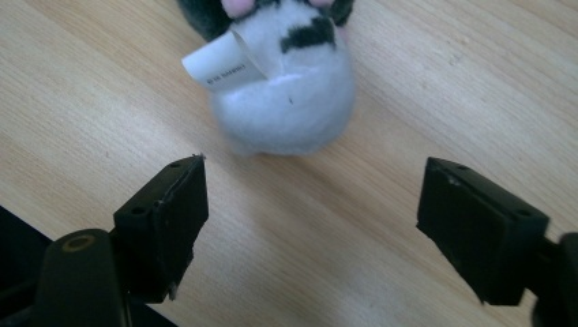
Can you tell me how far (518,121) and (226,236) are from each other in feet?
0.476

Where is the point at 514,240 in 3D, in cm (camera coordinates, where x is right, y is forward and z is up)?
(4.8, 6.3, -1.6)

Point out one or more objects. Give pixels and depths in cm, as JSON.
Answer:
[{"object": "plush toy", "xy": [286, 87], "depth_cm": 8.7}]

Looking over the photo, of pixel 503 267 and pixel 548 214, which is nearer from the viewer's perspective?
pixel 503 267

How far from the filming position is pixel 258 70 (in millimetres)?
82

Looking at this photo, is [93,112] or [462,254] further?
[93,112]

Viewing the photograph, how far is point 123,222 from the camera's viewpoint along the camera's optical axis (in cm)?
6.4

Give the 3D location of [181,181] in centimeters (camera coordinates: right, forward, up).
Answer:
(-2.9, 8.1, -0.5)

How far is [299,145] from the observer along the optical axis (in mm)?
100

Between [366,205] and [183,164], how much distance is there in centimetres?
8.6

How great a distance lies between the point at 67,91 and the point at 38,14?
0.039m

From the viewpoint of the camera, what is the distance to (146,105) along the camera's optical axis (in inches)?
5.54

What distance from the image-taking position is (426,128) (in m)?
0.136

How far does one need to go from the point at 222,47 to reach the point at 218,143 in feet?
0.227

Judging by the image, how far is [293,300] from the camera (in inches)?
5.64

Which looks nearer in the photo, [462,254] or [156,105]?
[462,254]

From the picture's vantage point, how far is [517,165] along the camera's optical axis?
13.5 centimetres

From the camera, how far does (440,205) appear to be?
0.084 m
